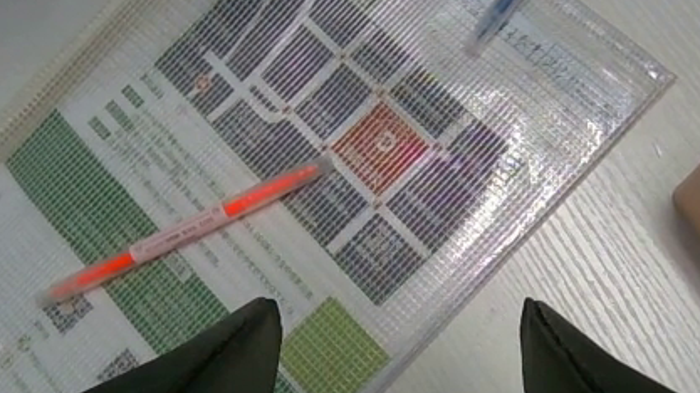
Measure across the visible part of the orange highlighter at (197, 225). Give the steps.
Real size ≈ 15.3 cm
Endpoints: (39, 301), (329, 164)
Size in pixels = √((329 - 39)² + (301 - 164)²) = 321 px
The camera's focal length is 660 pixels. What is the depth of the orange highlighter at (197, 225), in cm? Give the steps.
Distance = focal length × real size / size in pixels = 660 × 15.3 / 321 = 31.5 cm
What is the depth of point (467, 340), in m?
0.288
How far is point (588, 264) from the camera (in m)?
0.287
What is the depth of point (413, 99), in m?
0.307
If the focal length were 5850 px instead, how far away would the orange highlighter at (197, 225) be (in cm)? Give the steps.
Distance = focal length × real size / size in pixels = 5850 × 15.3 / 321 = 278.8 cm
